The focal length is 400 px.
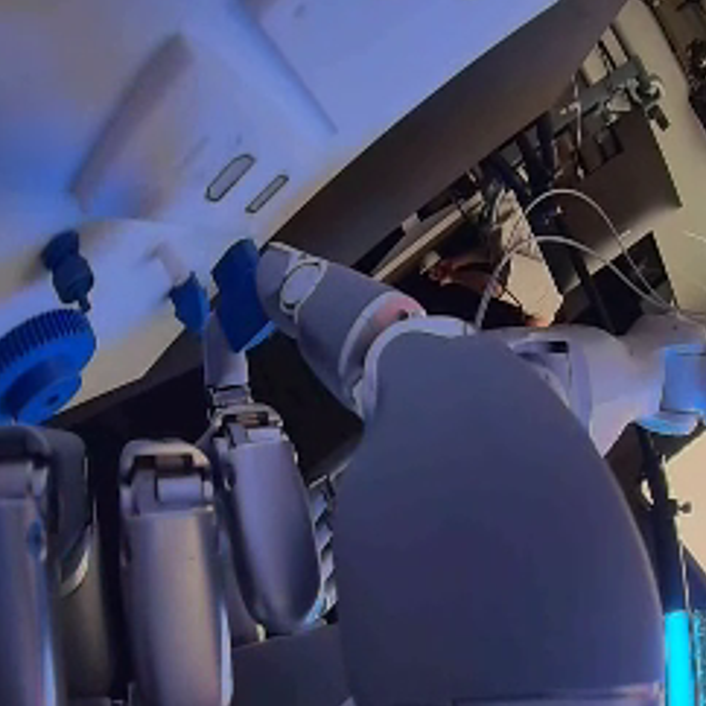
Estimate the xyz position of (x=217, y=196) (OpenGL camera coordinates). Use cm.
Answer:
(-5.6, 5.3, -15.4)

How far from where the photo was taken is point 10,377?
12.1 centimetres

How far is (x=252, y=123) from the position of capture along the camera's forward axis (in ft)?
0.43

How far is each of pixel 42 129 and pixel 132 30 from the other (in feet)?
0.10

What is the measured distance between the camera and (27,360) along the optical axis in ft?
0.41

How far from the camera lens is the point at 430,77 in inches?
7.40

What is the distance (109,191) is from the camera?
10.1 centimetres

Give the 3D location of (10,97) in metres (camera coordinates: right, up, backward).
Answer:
(-0.073, 0.047, -0.059)

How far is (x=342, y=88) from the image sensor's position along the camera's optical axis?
0.15 m

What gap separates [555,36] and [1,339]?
0.42m

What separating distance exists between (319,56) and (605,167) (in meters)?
1.46

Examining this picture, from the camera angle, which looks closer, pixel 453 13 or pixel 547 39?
pixel 453 13

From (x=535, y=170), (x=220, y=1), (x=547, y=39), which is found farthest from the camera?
(x=535, y=170)

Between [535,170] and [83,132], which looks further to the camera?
[535,170]

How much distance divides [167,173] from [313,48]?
0.188ft

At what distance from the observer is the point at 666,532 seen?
49.7 centimetres

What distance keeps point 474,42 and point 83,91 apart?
182 mm

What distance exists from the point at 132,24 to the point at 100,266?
0.09m

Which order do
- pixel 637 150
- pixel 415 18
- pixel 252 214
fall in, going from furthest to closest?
pixel 637 150, pixel 252 214, pixel 415 18

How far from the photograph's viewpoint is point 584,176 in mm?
1218

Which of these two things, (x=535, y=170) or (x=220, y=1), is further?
(x=535, y=170)

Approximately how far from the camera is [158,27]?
0.255ft

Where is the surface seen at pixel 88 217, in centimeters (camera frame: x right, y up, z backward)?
(-8.9, 3.9, -11.3)
